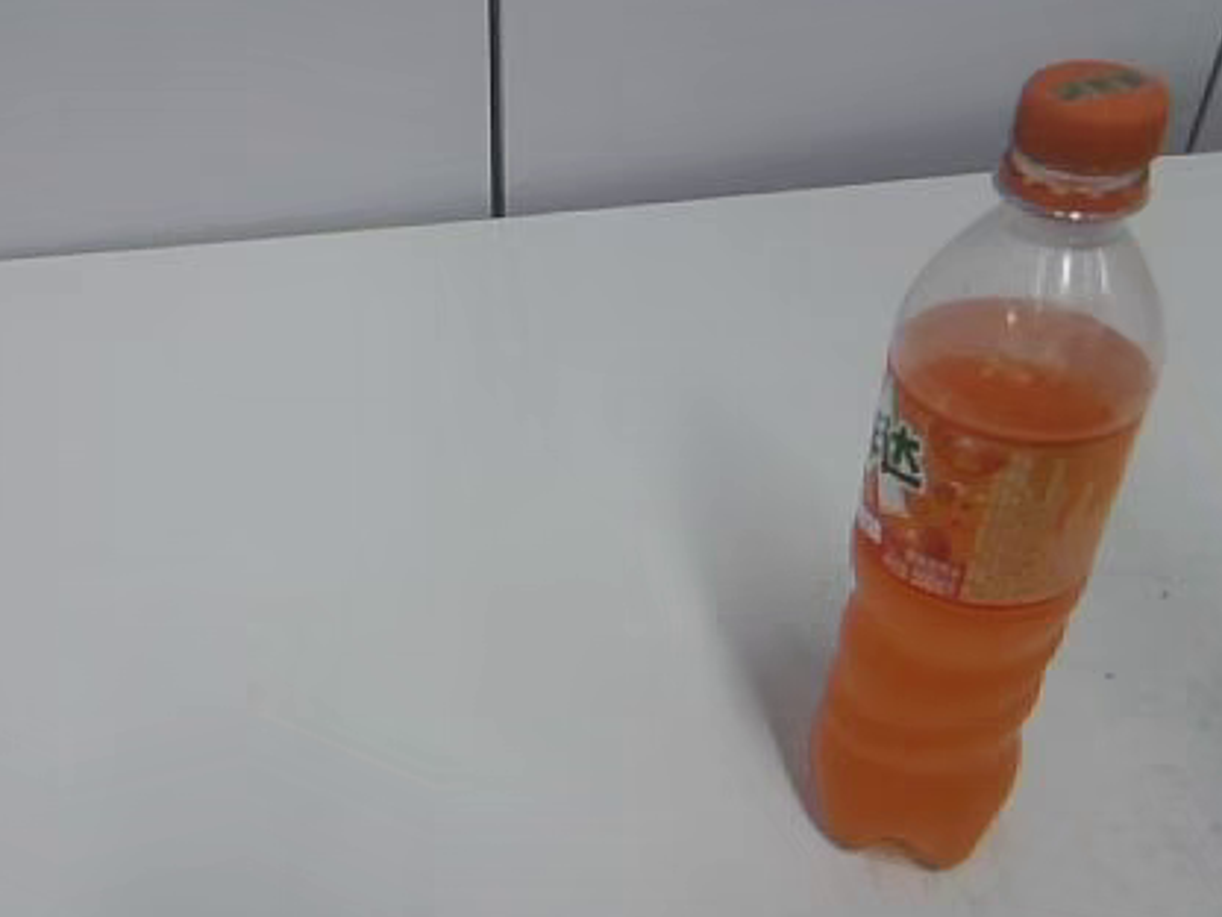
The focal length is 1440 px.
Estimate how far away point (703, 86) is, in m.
0.727
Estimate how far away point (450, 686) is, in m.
0.492
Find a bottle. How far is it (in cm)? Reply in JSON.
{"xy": [979, 527], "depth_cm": 34.8}
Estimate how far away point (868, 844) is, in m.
0.433
